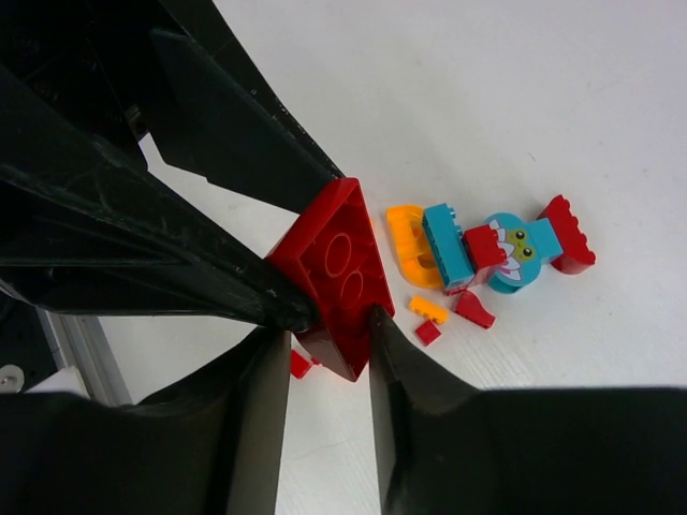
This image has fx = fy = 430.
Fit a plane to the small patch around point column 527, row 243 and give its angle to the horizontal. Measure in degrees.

2 degrees

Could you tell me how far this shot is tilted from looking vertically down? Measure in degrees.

18 degrees

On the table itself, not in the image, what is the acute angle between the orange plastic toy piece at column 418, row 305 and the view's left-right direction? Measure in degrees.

27 degrees

